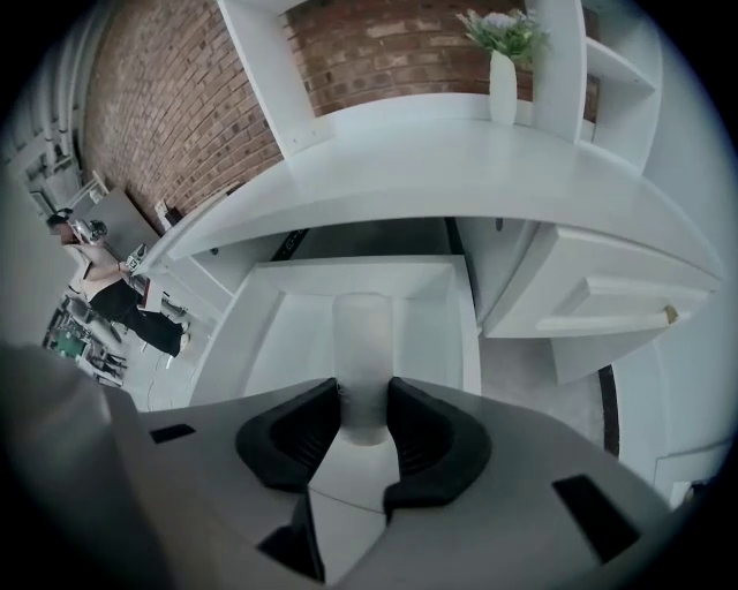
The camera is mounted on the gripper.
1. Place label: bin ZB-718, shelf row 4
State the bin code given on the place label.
ZB-718
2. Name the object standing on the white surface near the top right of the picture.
A white vase of flowers
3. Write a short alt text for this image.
Gripper holding a translucent cylinder over an open white drawer
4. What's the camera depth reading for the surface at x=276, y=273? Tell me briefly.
Roughly 10.4 inches from the viewpoint.
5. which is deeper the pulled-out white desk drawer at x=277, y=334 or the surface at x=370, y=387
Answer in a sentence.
The pulled-out white desk drawer at x=277, y=334 is further away.
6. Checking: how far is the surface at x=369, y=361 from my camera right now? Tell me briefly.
Close to 3.7 inches.
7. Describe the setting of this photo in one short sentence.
It is an indoor room with a brick-patterned wall and white furniture.
